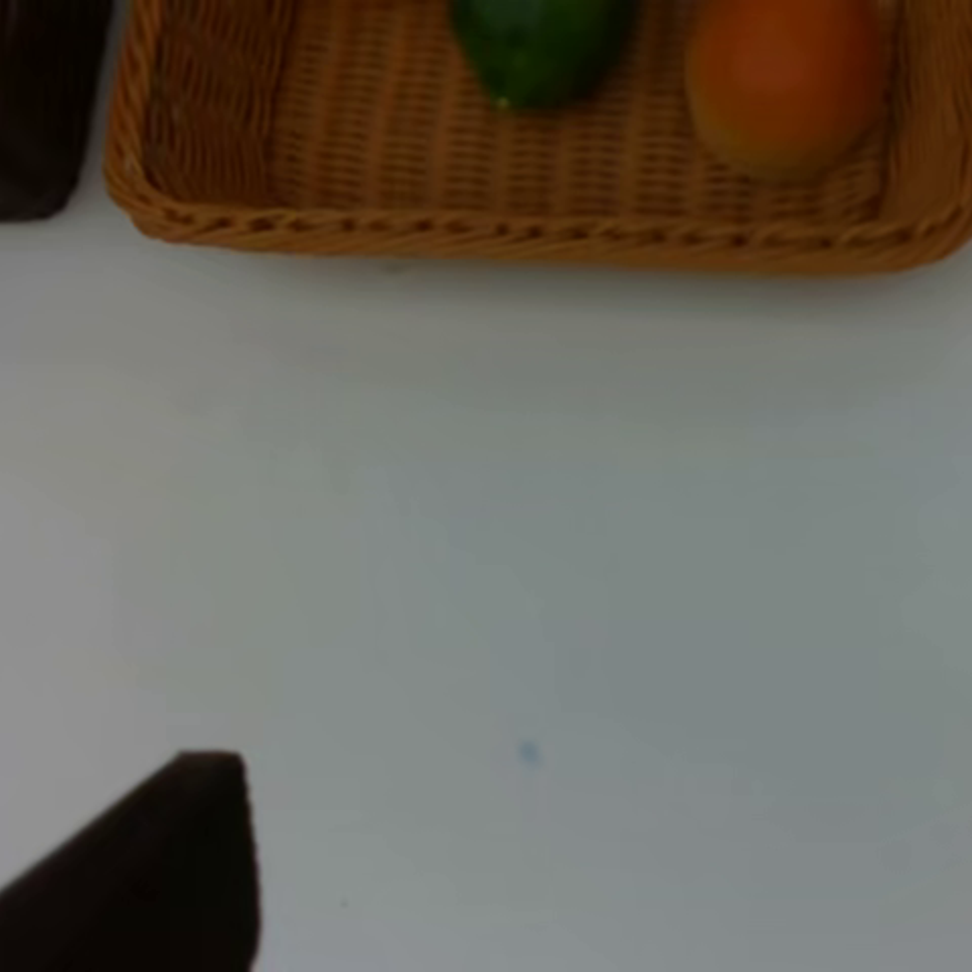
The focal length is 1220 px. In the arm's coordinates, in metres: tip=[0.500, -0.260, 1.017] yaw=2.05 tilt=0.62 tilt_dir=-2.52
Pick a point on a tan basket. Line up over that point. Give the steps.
Tan basket: pixel (541, 233)
Spot straight below the gripper: (724, 778)
Gap right in the picture: about -0.052 m
Gap up in the picture: about 0.169 m
Picture right, in the arm's axes = (cos(yaw), sin(yaw)) = (cos(2.05), sin(2.05)) = (-0.461, 0.887)
Picture up, in the arm's axes = (-sin(yaw), cos(yaw)) = (-0.887, -0.461)
Move = gap right * picture right + gap up * picture up = -0.052 * (-0.461, 0.887) + 0.169 * (-0.887, -0.461) = (-0.126, -0.124) m
Target = tip + move = (0.500, -0.260) + (-0.126, -0.124) = (0.374, -0.384) m
Length of the move = sqrt((-0.126)^2 + (-0.124)^2) = 0.177 m
Lined up before the move (within 0.02 m)? 0.177 >= 0.02, so no
